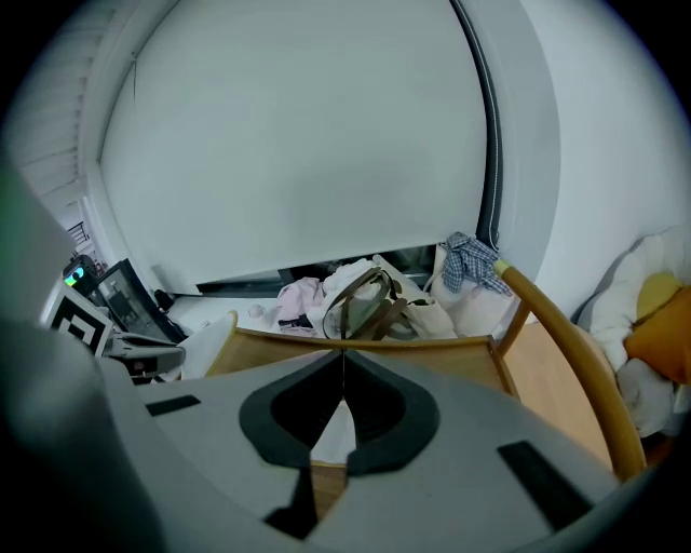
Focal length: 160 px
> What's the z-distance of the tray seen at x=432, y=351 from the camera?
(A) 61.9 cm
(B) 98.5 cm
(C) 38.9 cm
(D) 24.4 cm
D
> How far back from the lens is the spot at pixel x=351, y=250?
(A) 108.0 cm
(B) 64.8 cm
B
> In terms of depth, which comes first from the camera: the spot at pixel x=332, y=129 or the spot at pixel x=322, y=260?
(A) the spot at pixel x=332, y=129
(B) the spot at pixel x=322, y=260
A
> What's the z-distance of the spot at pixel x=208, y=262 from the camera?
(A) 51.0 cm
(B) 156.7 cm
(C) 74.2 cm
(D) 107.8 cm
C
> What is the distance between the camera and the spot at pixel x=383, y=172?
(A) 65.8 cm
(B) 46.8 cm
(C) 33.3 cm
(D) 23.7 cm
B
